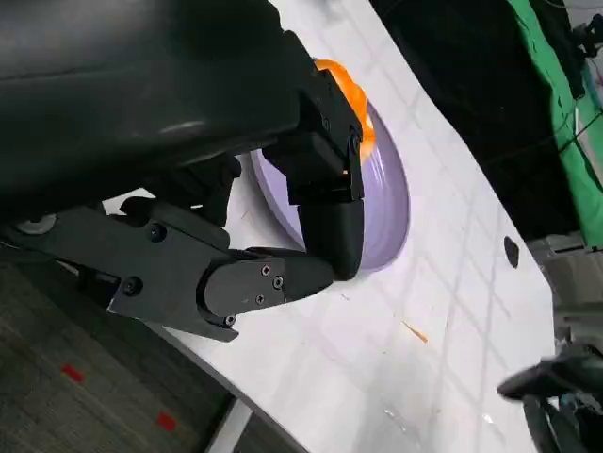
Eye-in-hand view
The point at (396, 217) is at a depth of 0.370m.
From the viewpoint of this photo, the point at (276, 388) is 0.250m away.
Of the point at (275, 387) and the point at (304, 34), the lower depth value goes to the point at (275, 387).
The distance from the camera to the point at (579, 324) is 1.267m.
